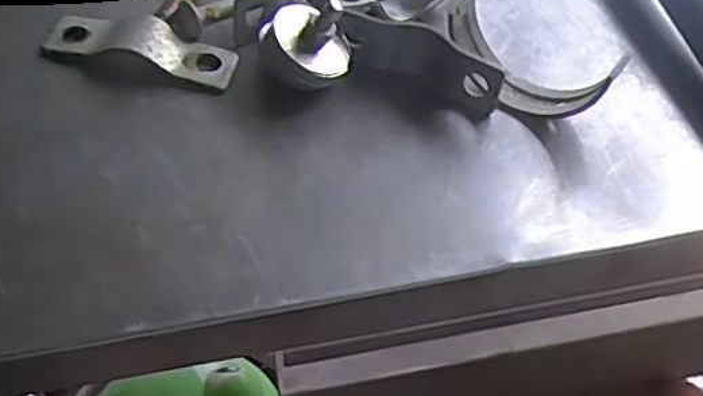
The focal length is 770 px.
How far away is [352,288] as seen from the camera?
8.67 inches

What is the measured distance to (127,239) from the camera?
22.2 centimetres

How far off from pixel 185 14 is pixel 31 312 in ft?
0.398

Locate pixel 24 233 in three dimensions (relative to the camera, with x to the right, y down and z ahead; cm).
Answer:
(-9.3, 1.0, 21.9)

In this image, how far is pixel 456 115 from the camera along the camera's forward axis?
27.1 cm

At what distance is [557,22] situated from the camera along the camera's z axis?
31.3 cm

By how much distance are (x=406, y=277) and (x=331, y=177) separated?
0.142 feet

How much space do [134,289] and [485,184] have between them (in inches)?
4.49

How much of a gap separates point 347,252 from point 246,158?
0.160ft

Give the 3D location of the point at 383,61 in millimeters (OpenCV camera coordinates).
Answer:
(12, -50, 283)

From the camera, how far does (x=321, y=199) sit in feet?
0.786

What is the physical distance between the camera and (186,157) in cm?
24.6

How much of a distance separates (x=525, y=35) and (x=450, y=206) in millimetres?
99

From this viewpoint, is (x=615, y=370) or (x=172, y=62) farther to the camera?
(x=615, y=370)

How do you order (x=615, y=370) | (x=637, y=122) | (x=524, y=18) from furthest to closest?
(x=615, y=370), (x=524, y=18), (x=637, y=122)

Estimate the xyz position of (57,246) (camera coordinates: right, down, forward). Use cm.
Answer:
(-8.3, 1.4, 21.8)

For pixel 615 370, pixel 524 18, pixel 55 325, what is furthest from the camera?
pixel 615 370

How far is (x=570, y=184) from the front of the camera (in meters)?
0.254

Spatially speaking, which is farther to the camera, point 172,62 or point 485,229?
point 172,62

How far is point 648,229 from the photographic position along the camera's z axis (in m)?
0.243

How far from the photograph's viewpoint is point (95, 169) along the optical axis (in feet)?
0.778

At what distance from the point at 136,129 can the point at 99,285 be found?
61 mm
